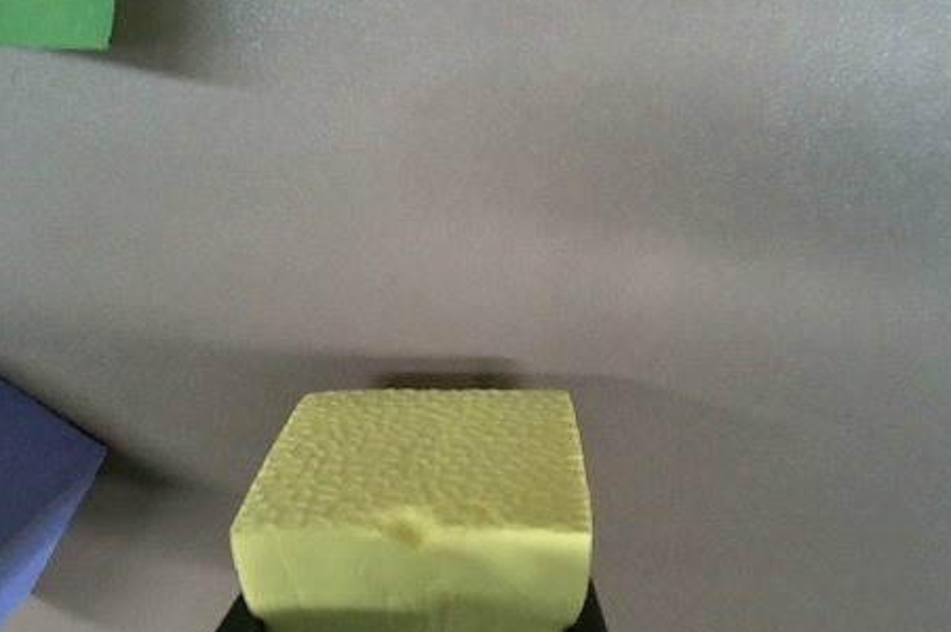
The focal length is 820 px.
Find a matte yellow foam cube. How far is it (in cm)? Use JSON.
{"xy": [412, 531], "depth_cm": 12.9}
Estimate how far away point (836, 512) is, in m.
0.210
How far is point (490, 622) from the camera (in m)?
0.133
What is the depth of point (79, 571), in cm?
23.2
